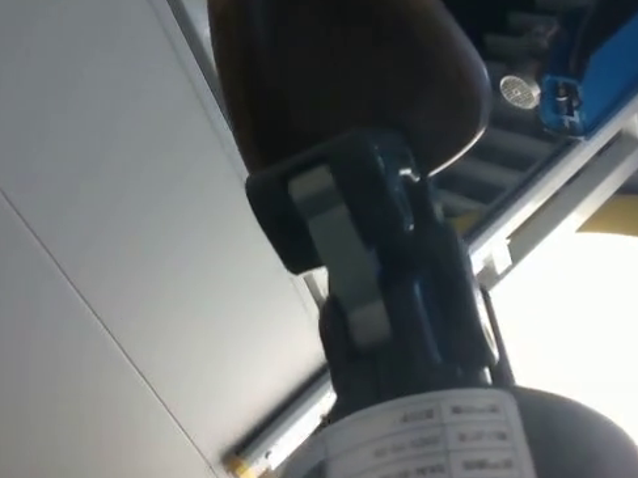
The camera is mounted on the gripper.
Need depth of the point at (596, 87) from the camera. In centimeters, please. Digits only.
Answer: 190.7
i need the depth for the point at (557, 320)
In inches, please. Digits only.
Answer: 79.9
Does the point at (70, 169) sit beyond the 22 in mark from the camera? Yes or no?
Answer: yes
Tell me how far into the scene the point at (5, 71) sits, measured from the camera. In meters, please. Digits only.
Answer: 1.252
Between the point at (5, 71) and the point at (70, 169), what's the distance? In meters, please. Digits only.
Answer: 0.197
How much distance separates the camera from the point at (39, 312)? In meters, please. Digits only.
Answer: 1.423
